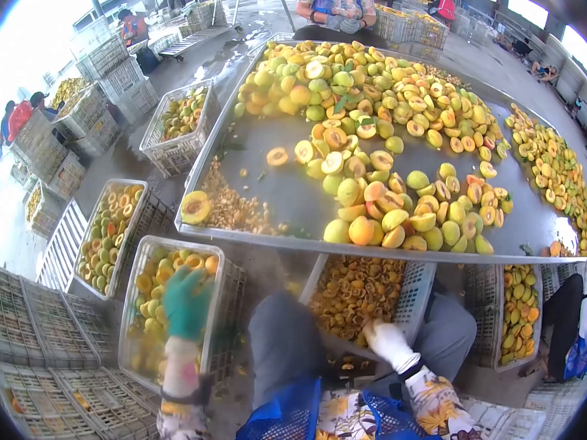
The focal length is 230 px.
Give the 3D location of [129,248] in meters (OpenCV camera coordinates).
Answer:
(-0.670, 0.116, 0.735)

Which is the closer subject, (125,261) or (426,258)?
(426,258)

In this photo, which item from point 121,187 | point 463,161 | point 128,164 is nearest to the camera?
point 463,161

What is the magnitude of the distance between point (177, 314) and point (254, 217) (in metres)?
0.293

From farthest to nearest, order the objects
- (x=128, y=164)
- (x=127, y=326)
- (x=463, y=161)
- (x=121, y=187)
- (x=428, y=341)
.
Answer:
1. (x=128, y=164)
2. (x=121, y=187)
3. (x=463, y=161)
4. (x=127, y=326)
5. (x=428, y=341)

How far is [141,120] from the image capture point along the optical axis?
151.3 centimetres

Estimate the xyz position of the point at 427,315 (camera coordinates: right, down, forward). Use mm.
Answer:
(402, 286, 544)

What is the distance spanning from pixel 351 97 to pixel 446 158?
1.317ft

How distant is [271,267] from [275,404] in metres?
0.632

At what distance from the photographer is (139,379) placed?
478 mm

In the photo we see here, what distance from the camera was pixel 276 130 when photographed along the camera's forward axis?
698 mm

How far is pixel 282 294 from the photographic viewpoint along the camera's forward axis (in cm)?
51.7

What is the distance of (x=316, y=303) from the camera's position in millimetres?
749

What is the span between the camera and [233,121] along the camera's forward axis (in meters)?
0.715

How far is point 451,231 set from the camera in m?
0.447

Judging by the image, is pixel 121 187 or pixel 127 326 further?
pixel 121 187

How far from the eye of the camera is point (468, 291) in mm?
792

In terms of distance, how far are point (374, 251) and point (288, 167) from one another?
32.5 centimetres

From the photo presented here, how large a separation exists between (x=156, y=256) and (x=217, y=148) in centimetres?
45.6

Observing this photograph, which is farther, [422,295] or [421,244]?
[422,295]

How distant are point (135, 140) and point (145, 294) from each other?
1.448 metres

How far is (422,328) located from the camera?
51.5cm

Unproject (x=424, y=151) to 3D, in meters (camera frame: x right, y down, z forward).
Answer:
(0.459, -0.242, 0.669)
